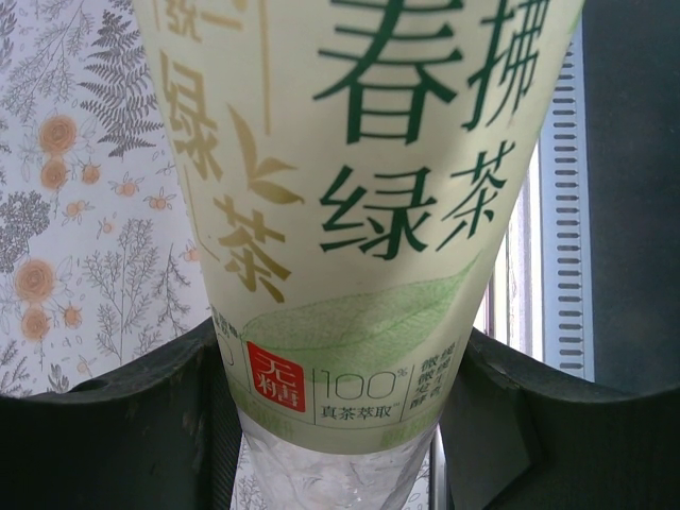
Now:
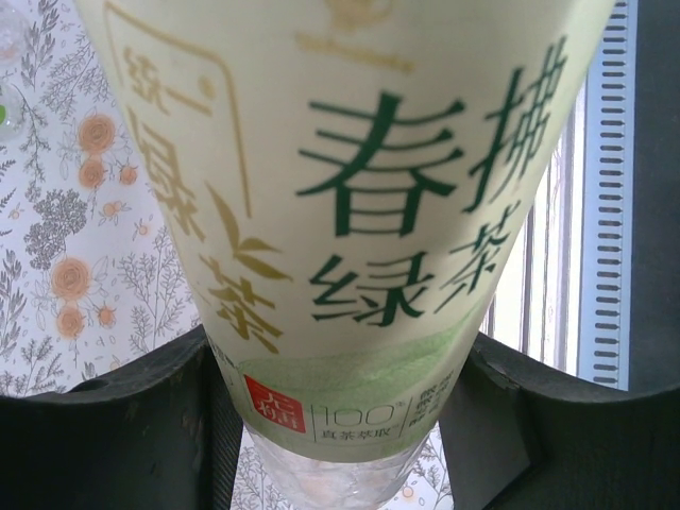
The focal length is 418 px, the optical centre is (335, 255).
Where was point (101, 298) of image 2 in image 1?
[66, 298]
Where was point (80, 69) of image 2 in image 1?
[39, 72]
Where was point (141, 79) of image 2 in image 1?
moved
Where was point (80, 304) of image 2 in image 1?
[44, 305]
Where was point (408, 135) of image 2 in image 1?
moved
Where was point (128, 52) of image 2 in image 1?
out of view
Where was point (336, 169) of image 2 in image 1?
moved
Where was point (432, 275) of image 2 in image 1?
moved
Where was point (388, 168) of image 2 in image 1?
moved
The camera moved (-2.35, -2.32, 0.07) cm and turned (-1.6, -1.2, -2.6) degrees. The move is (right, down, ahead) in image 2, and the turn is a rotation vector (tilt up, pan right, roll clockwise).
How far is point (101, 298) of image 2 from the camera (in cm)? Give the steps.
In image 1: (66, 298)
Lens distortion: small
Without the rotation = (66, 298) rotated by (1.6, 1.2, 2.6) degrees = (77, 274)
Parallax in x = 77 - 101 = -24 px
Pixels from centre = 77 - 335 = -258 px
Depth = (focal length * move right - pixels from centre * move ahead) / parallax = (418 * (-2.35) - (-258) * 0.07) / (-24) = (-982.3 - (-18.06)) / (-24) = -964.24 / (-24) = 40.2 cm
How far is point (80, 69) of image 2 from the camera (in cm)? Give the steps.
In image 1: (39, 72)
Lens distortion: small
Without the rotation = (39, 72) rotated by (1.6, 1.2, 2.6) degrees = (57, 48)
Parallax in x = 57 - 80 = -23 px
Pixels from centre = 57 - 335 = -278 px
Depth = (focal length * move right - pixels from centre * move ahead) / parallax = (418 * (-2.35) - (-278) * 0.07) / (-23) = (-982.3 - (-19.46)) / (-23) = -962.84 / (-23) = 41.9 cm
